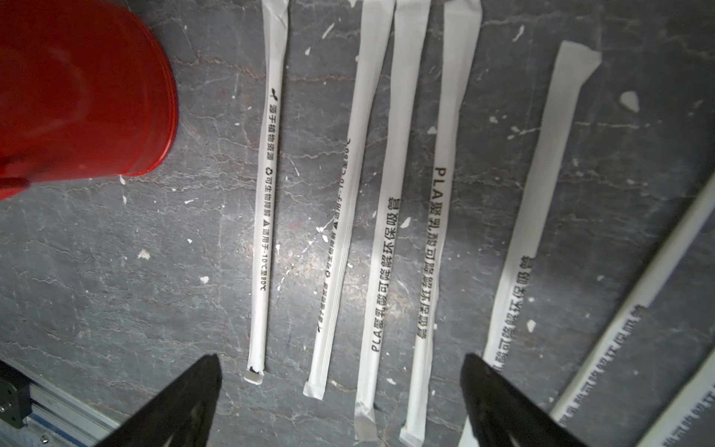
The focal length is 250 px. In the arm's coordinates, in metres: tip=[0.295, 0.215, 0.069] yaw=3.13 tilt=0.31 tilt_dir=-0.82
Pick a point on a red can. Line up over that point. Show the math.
Red can: pixel (90, 114)
Where the gripper would land: (366, 291)
Gap right in the picture ≈ -0.120 m
Gap up in the picture ≈ 0.089 m
Picture right, in the arm's axes = (cos(yaw), sin(yaw)) = (cos(3.13), sin(3.13)) = (-1.000, 0.012)
Picture up, in the arm's axes = (-sin(yaw), cos(yaw)) = (-0.012, -1.000)
Move = gap right × picture right + gap up × picture up = -0.120 × (-1.000, 0.012) + 0.089 × (-0.012, -1.000) = (0.119, -0.090) m
Target = tip + move = (0.295, 0.215) + (0.119, -0.090) = (0.414, 0.125) m
Distance to move = √(0.119² + (-0.090)²) = 0.149 m
Lined up before moving (within 0.02 m)? 0.149 ≥ 0.02, so no
